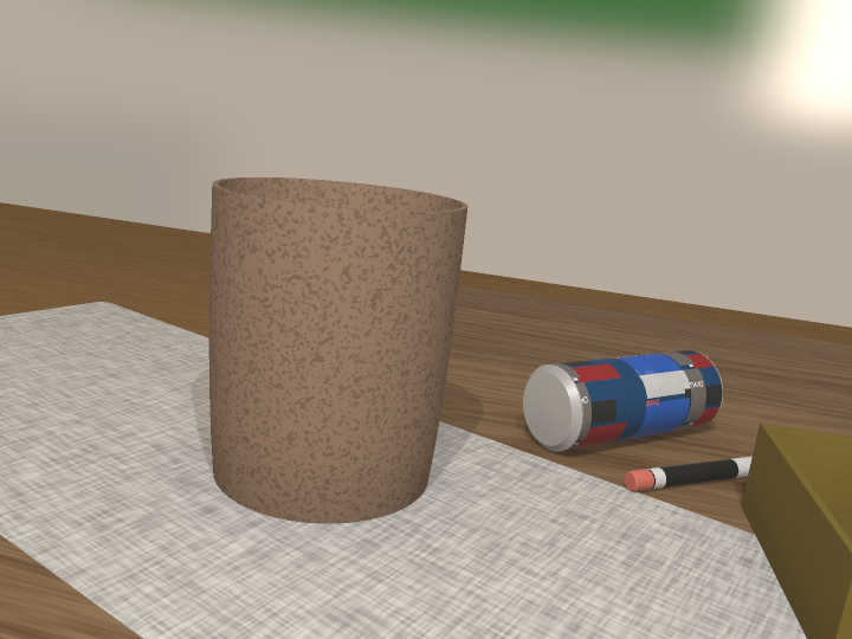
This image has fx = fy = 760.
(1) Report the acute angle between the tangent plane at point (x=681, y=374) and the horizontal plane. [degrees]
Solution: 42 degrees
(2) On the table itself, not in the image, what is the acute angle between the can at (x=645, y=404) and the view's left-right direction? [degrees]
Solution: 31 degrees
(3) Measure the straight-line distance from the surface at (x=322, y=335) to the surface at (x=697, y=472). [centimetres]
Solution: 24.0 centimeters
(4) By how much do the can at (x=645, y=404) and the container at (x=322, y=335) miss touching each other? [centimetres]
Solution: 7.6 centimeters
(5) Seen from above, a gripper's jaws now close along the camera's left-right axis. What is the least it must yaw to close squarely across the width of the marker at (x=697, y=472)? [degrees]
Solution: 65 degrees
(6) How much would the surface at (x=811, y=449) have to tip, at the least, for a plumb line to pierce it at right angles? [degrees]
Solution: 90 degrees
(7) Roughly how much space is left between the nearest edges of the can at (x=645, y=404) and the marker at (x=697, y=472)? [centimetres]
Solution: 3.3 centimeters
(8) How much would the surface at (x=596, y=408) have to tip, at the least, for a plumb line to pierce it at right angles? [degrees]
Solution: 73 degrees
